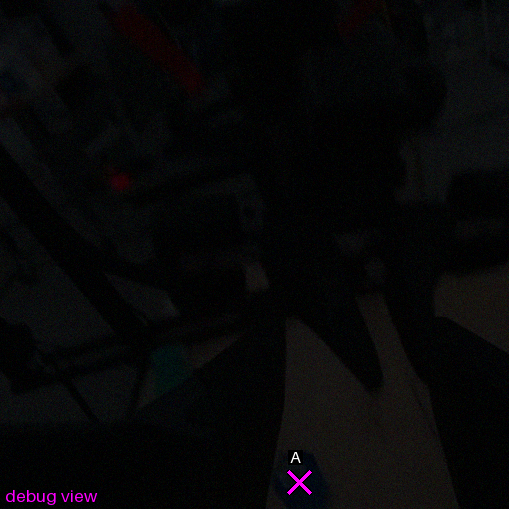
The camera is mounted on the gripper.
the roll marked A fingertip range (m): 0.443
